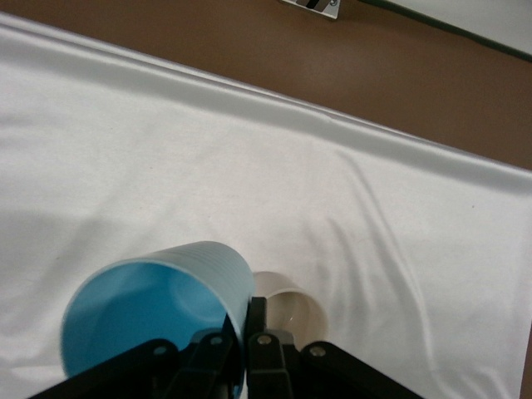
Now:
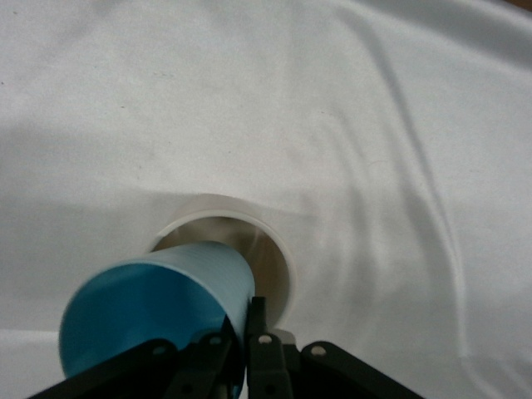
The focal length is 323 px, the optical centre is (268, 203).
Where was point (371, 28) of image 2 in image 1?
[355, 160]
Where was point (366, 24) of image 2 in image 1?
[351, 158]
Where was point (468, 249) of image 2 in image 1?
[427, 293]
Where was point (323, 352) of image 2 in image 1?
on the gripper
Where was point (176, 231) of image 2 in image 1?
hidden
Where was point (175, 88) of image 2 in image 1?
[241, 203]
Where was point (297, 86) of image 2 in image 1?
[312, 197]
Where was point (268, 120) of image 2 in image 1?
[295, 218]
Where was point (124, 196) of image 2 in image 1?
hidden
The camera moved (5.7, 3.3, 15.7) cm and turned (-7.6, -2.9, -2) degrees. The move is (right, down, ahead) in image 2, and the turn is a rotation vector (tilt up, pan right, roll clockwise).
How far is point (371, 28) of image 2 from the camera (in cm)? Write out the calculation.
Match in image 1: (355, 160)
Lens distortion: small
With the camera's turn undone = (355, 160) rotated by (7.6, 2.9, 2) degrees = (378, 118)
Parallax in y = 118 − 28 = 90 px
Pixels from centre = 118 − 203 = -85 px
Depth = (focal length × move down − pixels from centre × move ahead) ÷ parallax = (323 × 3.3 − (-85) × 15.7) ÷ 90 = (1065.9 − (-1334.5)) ÷ 90 = 2400.4 ÷ 90 = 26.7 cm
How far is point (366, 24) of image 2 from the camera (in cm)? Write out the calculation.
Match in image 1: (351, 158)
Lens distortion: small
With the camera's turn undone = (351, 158) rotated by (7.6, 2.9, 2) degrees = (374, 116)
Parallax in y = 116 − 24 = 92 px
Pixels from centre = 116 − 203 = -87 px
Depth = (focal length × move down − pixels from centre × move ahead) ÷ parallax = (323 × 3.3 − (-87) × 15.7) ÷ 92 = (1065.9 − (-1365.9)) ÷ 92 = 2431.8 ÷ 92 = 26.4 cm
